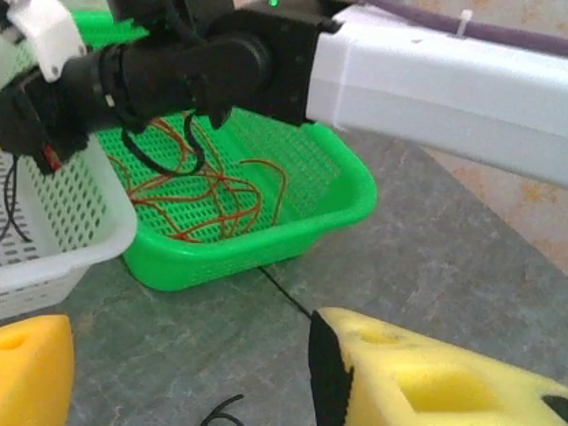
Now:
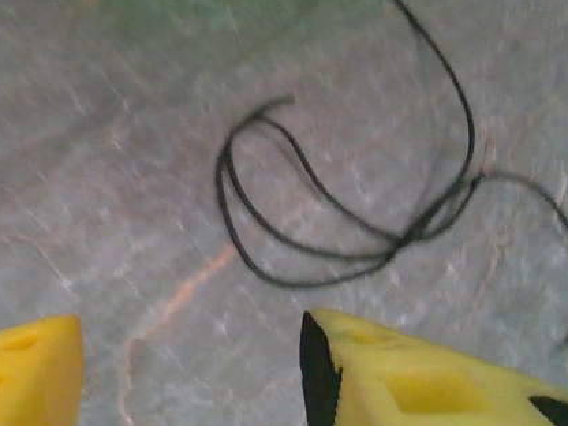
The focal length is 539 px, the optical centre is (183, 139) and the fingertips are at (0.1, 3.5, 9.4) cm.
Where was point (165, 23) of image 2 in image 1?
[142, 342]
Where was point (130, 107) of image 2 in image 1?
[120, 412]
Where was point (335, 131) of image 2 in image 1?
[278, 422]
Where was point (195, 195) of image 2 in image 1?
out of view
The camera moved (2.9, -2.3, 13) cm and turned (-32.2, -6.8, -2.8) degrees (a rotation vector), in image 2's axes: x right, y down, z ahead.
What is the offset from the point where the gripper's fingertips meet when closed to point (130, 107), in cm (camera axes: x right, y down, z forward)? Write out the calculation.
Same point in image 1: (120, 412)
Lens distortion: small
Corrected for the turn = (120, 412) rotated by (32.2, 6.8, 2.8) degrees = (184, 86)
Parallax in x = 184 − 130 = 54 px
Pixels from centre = 184 − 183 = 1 px
Depth = (focal length × move right − pixels from centre × move ahead) / parallax = (539 × 2.9 − 1 × 13) / 54 = (1563.1 − 13) / 54 = 1550.1 / 54 = 28.7 cm
Right of the camera = (x − centre x) × depth / focal length = (130 − 183) × 28.7 / 539 = -2.8 cm
Down from the camera = (y − centre y) × depth / focal length = (107 − 139) × 28.7 / 539 = -1.7 cm
Offset = (right, down, depth) − fingertips = (-2.8, -1.7, 28.7) − (0.1, 3.5, 9.4) = (-2.9, -5.2, 19.3) cm
If I closed now, would that point be between the fingertips? no
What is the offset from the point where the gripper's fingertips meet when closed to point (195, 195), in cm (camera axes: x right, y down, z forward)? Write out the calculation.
Same point in image 1: out of view, so can't triangulate
Depth ≈ 28.6 cm
Right of the camera = (x − centre x) × depth / focal length = (195 − 183) × 28.6 / 539 = 0.6 cm
Down from the camera = (y − centre y) × depth / focal length = (195 − 139) × 28.6 / 539 = 3.0 cm
Offset = (right, down, depth) − fingertips = (0.6, 3.0, 28.6) − (0.1, 3.5, 9.4) = (0.5, -0.5, 19.2) cm
If I closed now, would that point be between the fingertips? no
